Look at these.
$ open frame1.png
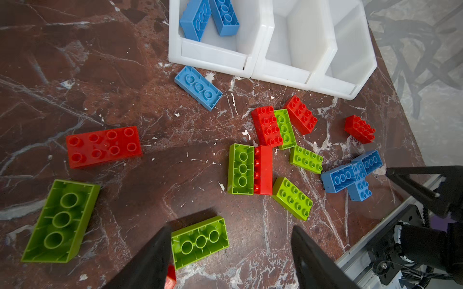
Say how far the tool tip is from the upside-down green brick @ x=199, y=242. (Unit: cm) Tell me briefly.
Close to 11.8 cm.
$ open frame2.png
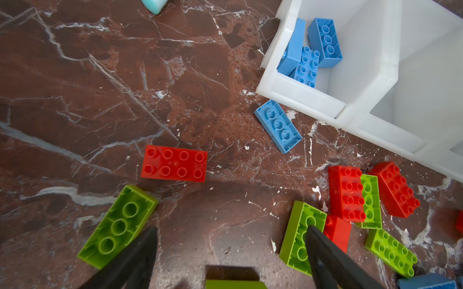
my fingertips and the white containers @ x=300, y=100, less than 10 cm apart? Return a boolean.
false
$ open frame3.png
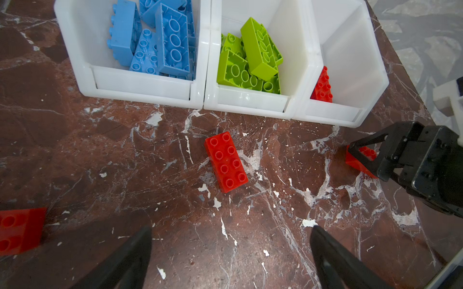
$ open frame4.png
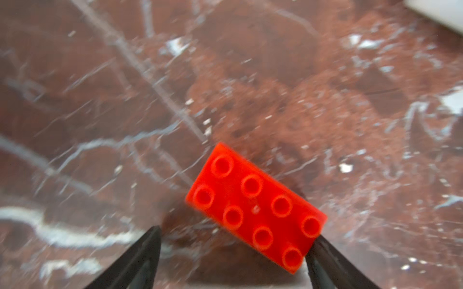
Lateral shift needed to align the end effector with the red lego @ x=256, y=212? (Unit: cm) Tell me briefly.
Best guess: 1.3 cm to the right.
